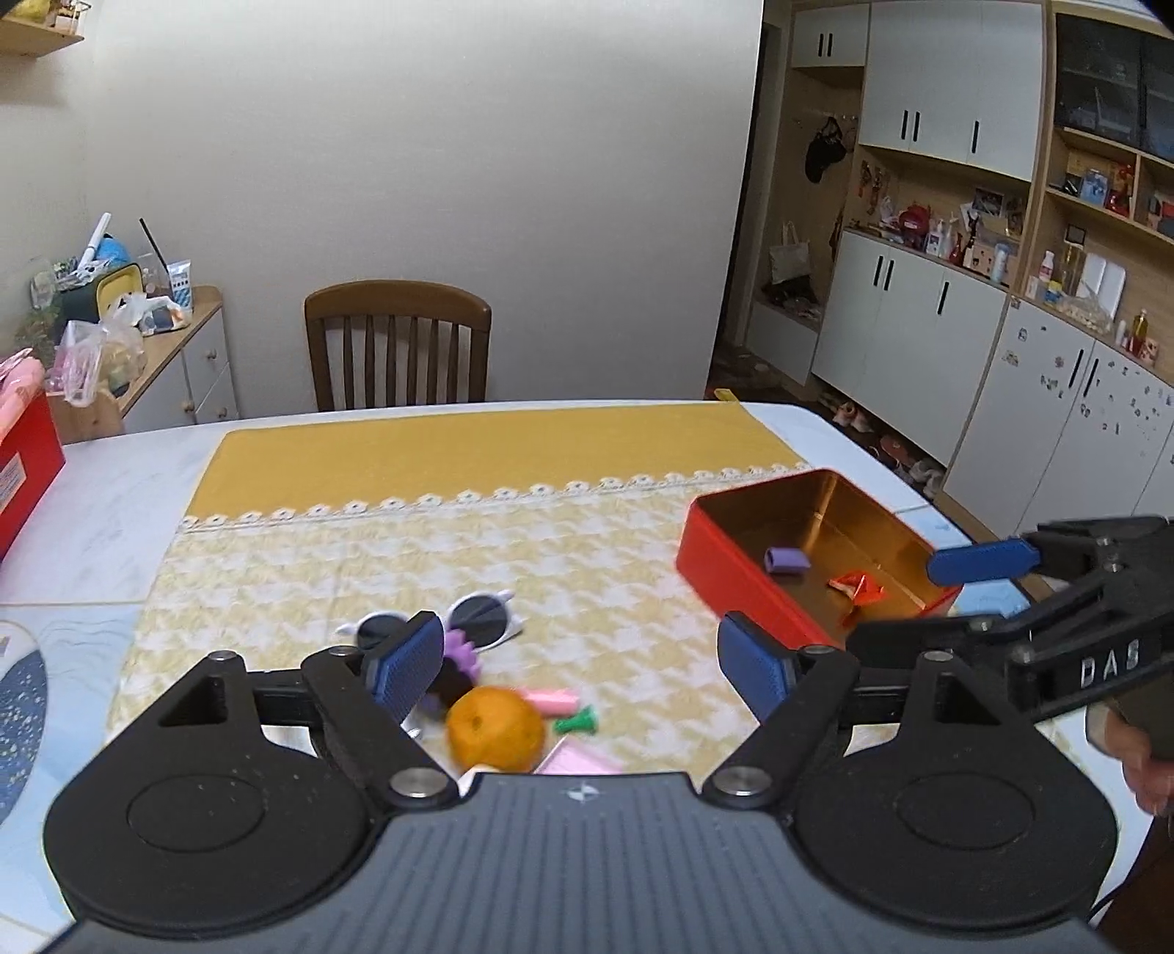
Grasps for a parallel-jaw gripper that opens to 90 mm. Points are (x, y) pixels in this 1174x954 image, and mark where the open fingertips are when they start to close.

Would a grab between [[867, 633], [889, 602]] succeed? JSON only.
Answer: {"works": false, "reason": "slips"}

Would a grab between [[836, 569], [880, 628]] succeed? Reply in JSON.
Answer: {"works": true}

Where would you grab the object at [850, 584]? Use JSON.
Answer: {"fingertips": [[826, 572], [872, 626]]}

